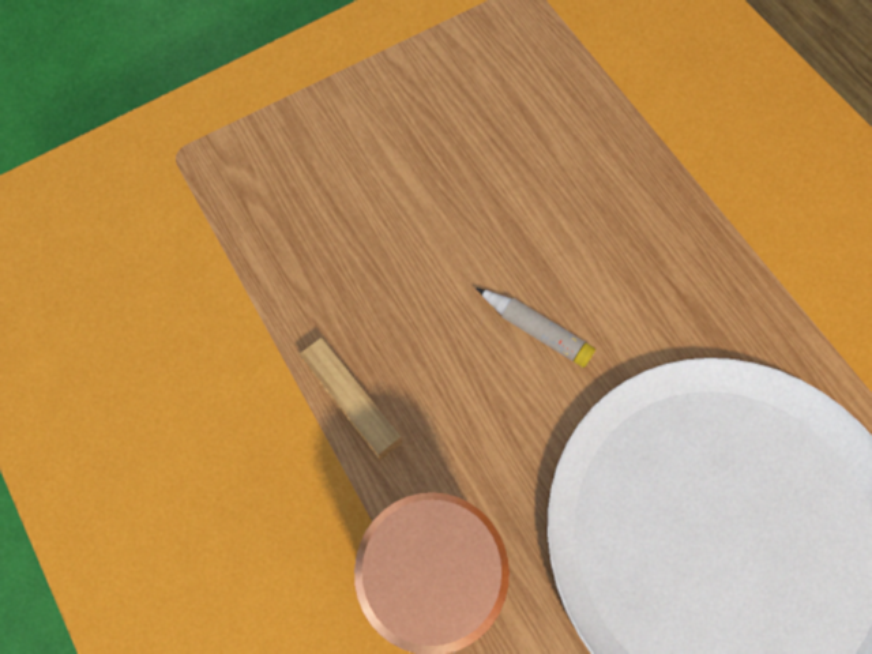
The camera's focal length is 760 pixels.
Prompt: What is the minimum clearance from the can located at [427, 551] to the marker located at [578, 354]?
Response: About 0.128 meters.

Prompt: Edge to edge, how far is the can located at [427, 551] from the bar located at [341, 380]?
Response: About 0.044 meters.

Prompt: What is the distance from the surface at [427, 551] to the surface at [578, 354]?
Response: About 0.189 meters.

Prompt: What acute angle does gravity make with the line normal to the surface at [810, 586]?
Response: About 0 deg.

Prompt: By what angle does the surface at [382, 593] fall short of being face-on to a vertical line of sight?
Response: About 0 deg.

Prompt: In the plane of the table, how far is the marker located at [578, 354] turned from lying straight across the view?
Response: About 35 deg.

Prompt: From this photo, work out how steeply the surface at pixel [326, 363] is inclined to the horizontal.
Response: About 0 deg.

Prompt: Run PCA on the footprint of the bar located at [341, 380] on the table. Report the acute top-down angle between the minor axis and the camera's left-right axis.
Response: About 37 deg.

